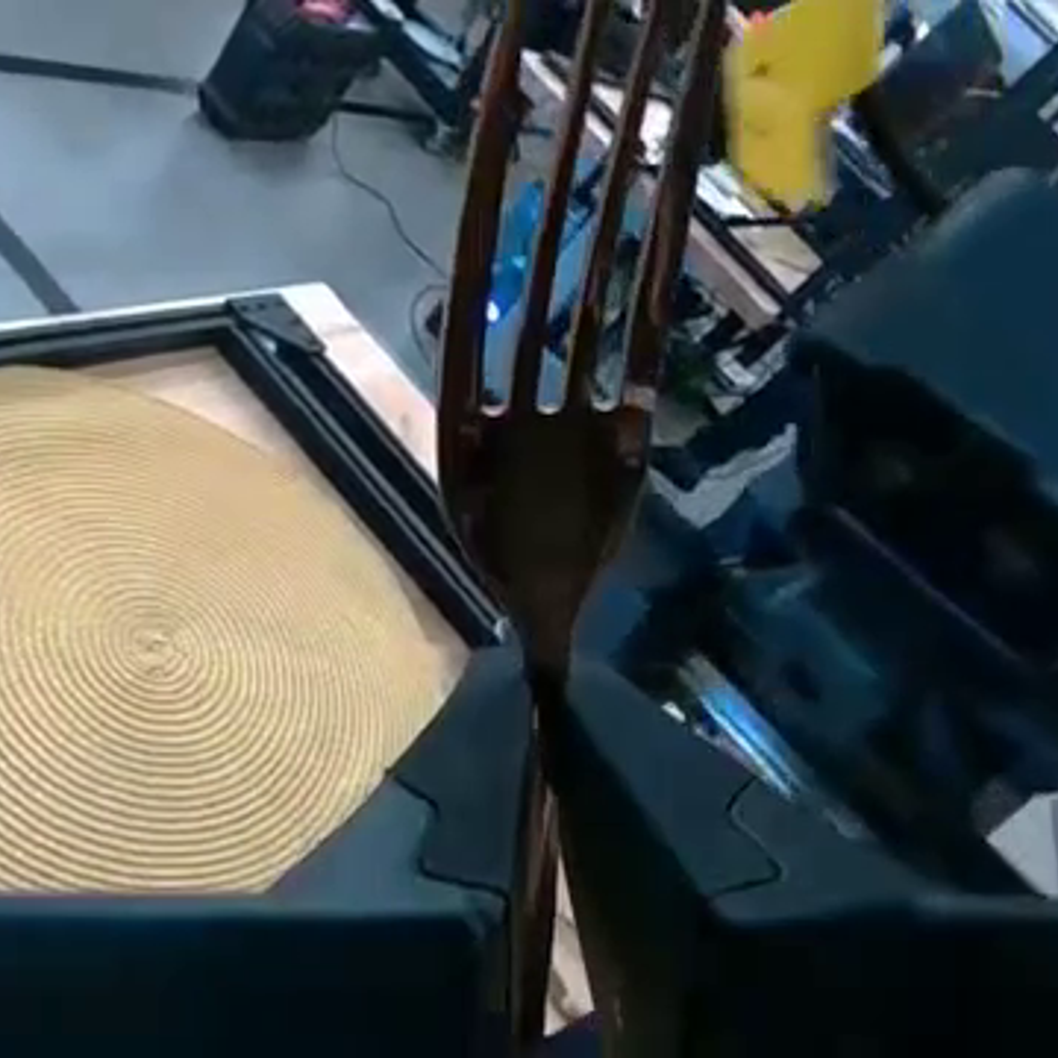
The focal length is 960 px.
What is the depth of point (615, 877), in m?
0.076
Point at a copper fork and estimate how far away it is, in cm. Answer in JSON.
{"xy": [539, 465], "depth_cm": 10.2}
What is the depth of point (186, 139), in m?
2.587
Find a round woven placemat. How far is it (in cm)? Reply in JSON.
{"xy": [69, 659], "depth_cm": 44.9}
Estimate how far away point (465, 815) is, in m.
0.068
